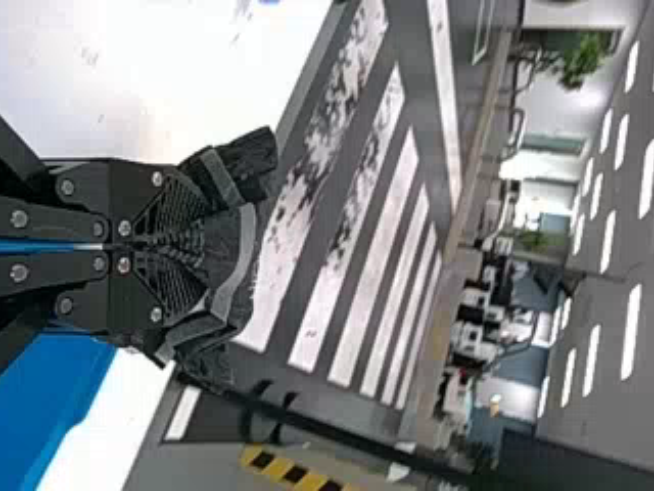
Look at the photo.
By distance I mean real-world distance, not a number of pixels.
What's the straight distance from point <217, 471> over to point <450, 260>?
Around 5.54m.
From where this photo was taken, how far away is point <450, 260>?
Around 6.99m.
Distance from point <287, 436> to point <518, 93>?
Around 8.30m.
